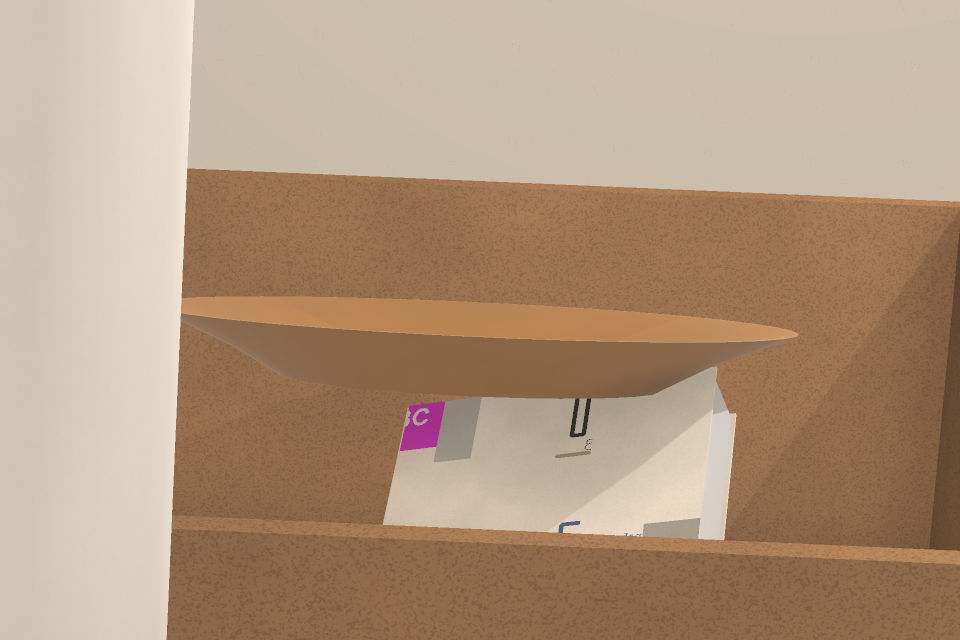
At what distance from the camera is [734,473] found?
3.491 ft

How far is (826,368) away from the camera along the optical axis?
1.05 meters

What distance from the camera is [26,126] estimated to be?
1.518 feet

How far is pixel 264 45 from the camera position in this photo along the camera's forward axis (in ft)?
14.68

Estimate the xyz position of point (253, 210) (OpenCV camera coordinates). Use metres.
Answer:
(-0.093, -0.045, 1.037)

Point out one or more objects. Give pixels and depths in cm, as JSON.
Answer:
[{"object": "plate", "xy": [474, 354], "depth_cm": 81.0}]

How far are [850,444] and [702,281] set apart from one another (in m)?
0.10

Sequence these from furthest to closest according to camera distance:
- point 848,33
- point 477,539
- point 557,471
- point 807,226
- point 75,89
point 848,33 → point 807,226 → point 557,471 → point 477,539 → point 75,89

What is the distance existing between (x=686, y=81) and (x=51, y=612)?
401.0 cm

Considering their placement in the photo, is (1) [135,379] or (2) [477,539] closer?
(1) [135,379]

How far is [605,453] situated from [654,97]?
3609 mm

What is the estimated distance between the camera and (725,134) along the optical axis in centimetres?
445.4

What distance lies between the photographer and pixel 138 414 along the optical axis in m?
0.48

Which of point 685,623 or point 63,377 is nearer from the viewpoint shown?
point 63,377

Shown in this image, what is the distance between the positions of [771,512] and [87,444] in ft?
2.06

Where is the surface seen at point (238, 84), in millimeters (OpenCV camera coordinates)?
(-431, -420, 4498)

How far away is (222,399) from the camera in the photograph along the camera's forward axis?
3.481ft

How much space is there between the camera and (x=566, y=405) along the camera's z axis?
0.90 m
